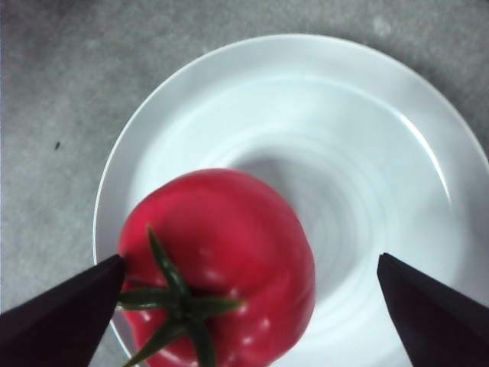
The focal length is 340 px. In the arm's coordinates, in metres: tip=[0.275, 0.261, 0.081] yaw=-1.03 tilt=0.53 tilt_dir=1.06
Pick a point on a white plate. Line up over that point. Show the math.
White plate: pixel (377, 164)
Spot straight below the gripper: (253, 265)
Offset right in the picture ≈ 0.045 m
Offset up in the picture ≈ 0.042 m
Picture right, in the arm's axes = (cos(yaw), sin(yaw)) = (cos(-1.03), sin(-1.03)) = (0.515, -0.857)
Picture up, in the arm's axes = (-sin(yaw), cos(yaw)) = (0.857, 0.515)
Move = offset right * picture right + offset up * picture up = 0.045 * (0.515, -0.857) + 0.042 * (0.857, 0.515) = (0.059, -0.017) m
New position = tip + move = (0.275, 0.261) + (0.059, -0.017) = (0.334, 0.244) m
Distance to move = sqrt(0.059^2 + (-0.017)^2) = 0.061 m
Lined up before moving (within 0.02 m)? 0.061 >= 0.02, so no
